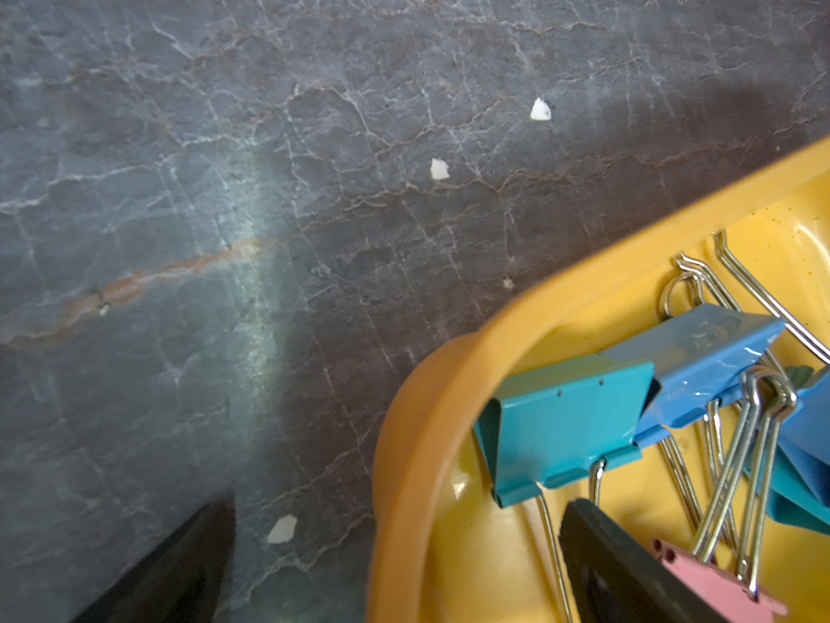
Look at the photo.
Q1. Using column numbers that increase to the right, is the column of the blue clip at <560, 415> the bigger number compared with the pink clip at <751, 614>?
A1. No

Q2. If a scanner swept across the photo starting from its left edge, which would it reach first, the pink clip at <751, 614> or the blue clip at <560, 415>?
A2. The blue clip

